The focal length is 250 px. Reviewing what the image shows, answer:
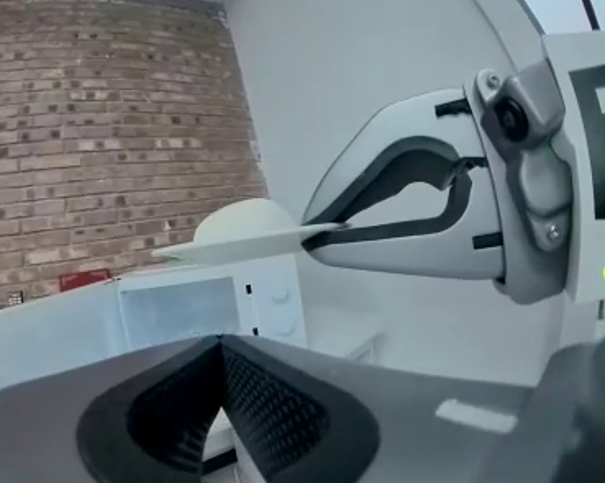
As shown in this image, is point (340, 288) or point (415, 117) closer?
point (415, 117)

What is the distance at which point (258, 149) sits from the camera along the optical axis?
1199 millimetres

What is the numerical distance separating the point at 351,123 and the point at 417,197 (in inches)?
14.52

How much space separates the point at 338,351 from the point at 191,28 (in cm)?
161.0

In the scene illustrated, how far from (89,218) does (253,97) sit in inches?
39.12

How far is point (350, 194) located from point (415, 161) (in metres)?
0.044

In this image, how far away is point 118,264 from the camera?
704 mm

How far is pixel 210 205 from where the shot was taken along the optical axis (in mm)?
983

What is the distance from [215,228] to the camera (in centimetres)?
15.2

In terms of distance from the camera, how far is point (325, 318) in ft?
2.801

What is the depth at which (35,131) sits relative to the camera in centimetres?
48.1

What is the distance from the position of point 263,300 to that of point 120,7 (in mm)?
1513

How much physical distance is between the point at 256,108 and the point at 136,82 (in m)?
0.604

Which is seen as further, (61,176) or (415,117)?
(61,176)

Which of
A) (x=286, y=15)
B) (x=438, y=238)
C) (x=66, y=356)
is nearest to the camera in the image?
(x=438, y=238)

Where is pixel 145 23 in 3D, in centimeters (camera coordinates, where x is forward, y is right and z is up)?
(78.3, -70.1, 110.1)

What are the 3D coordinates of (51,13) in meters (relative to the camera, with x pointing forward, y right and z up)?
(0.444, -1.023, 1.039)

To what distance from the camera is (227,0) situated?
3.622 feet

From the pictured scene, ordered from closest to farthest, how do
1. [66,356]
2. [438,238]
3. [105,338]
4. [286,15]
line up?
[438,238]
[66,356]
[105,338]
[286,15]

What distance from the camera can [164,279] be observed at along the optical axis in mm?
479

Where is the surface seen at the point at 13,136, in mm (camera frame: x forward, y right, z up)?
(423, -958, 358)

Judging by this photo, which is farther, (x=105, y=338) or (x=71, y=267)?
(x=71, y=267)

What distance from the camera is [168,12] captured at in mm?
875
